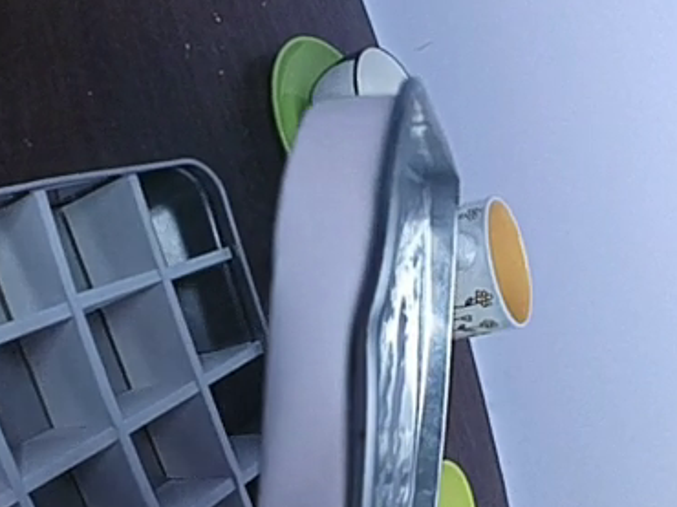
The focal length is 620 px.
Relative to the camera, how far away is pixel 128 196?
23.5 cm

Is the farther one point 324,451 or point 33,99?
point 33,99

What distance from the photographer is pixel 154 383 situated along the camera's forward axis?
9.86 inches

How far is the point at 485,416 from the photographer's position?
623mm

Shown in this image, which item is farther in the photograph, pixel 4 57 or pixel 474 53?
pixel 474 53

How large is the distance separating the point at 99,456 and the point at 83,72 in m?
0.191

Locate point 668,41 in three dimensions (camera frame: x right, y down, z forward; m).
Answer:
(0.310, -0.201, 0.505)

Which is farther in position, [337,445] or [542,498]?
[542,498]

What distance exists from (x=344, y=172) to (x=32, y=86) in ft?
0.810

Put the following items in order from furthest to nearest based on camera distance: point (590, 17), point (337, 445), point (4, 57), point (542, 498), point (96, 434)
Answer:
1. point (542, 498)
2. point (590, 17)
3. point (4, 57)
4. point (96, 434)
5. point (337, 445)

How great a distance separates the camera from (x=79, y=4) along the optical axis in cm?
29.5

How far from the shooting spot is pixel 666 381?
566mm

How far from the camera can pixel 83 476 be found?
0.726ft

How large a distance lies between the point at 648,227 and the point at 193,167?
46.3 centimetres

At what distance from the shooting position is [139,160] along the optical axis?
1.021 ft

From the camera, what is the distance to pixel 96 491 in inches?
8.64

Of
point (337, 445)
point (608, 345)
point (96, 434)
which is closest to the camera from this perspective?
point (337, 445)

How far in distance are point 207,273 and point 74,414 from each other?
9.4cm

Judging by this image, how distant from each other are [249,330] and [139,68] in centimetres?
16.1

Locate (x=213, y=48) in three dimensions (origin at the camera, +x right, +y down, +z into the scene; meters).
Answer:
(-0.079, -0.133, 0.381)

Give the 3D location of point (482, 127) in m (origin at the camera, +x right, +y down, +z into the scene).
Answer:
(0.146, -0.128, 0.611)

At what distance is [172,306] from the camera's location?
237mm

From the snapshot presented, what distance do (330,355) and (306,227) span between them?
1.5 centimetres
